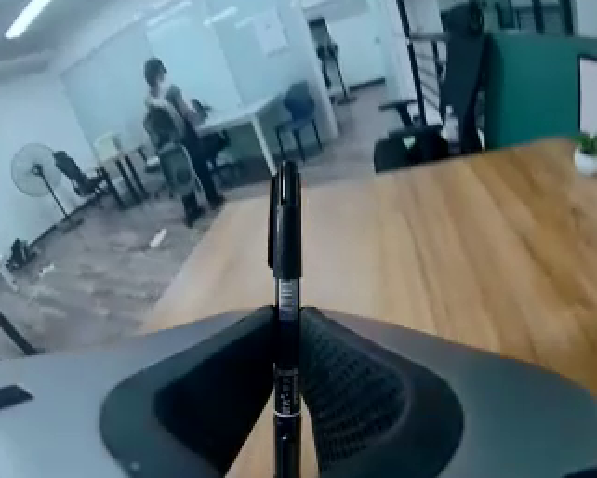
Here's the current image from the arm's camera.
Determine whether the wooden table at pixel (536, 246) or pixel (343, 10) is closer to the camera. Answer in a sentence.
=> Comparing the wooden table at pixel (536, 246) and pixel (343, 10), the smaller distance from the camera belongs to the wooden table at pixel (536, 246).
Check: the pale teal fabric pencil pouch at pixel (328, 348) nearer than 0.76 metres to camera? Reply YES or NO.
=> I don't see the pale teal fabric pencil pouch anywhere in the frame.
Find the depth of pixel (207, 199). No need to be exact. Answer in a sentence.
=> The picture puts pixel (207, 199) at a depth of 2.9 metres.
